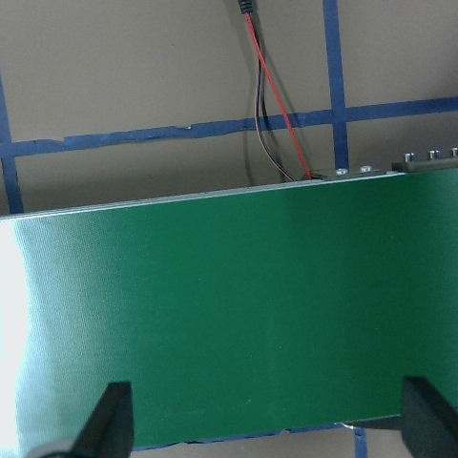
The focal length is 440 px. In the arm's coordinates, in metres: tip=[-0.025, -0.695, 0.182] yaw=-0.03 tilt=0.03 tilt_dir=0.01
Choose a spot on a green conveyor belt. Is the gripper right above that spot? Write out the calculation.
Green conveyor belt: at (258, 310)
Where the gripper would land: (247, 313)
Offset right in the image ≈ 0.007 m
Offset up in the image ≈ 0.001 m
Image right, in the arm's axes = (cos(yaw), sin(yaw)) = (cos(-0.03), sin(-0.03)) = (1.000, -0.030)
Image up, in the arm's axes = (-sin(yaw), cos(yaw)) = (0.030, 1.000)
Move = offset right · image right + offset up · image up = 0.007 · (1.000, -0.030) + 0.001 · (0.030, 1.000) = (0.007, 0.001) m
Goal = tip + move = (-0.025, -0.695) + (0.007, 0.001) = (-0.018, -0.694) m
Distance to move = √(0.007² + 0.001²) = 0.007 m
Lined up (within 0.02 m)? 0.007 < 0.02, so yes
